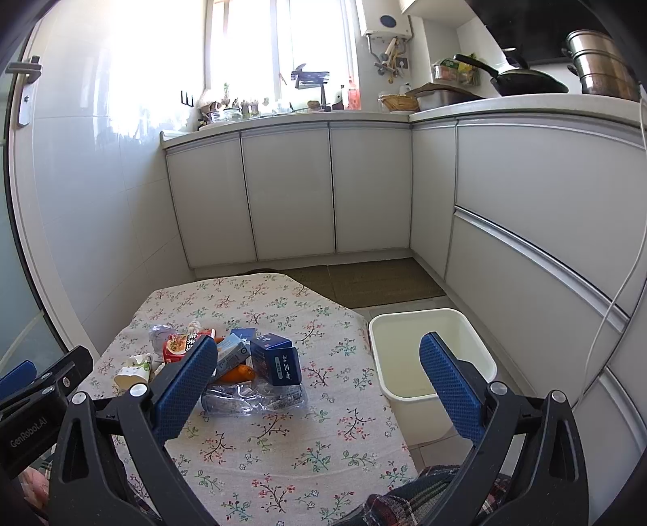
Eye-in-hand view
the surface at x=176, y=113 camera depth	101.7 centimeters
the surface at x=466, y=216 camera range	73.0 centimeters
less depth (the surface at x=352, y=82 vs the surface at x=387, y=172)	the surface at x=387, y=172
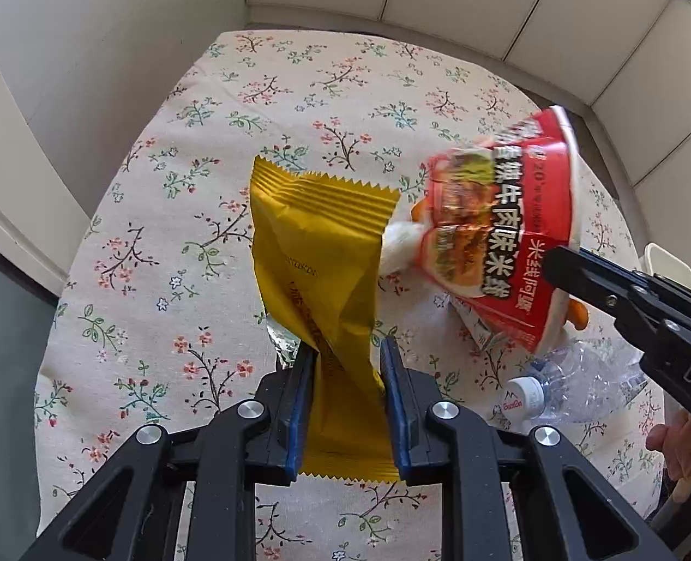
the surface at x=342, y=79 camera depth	31.8 centimeters
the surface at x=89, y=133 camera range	31.9 centimeters
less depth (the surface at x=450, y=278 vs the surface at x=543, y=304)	the surface at x=543, y=304
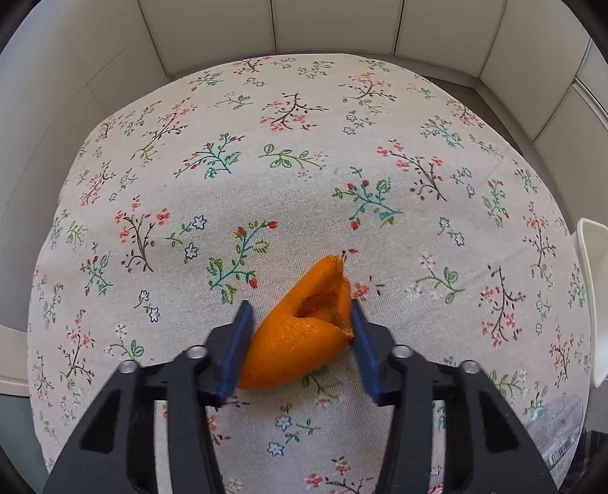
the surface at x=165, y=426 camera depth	9.7 centimeters
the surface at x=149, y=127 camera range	18.3 centimeters
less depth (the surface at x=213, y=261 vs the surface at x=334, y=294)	the surface at x=334, y=294
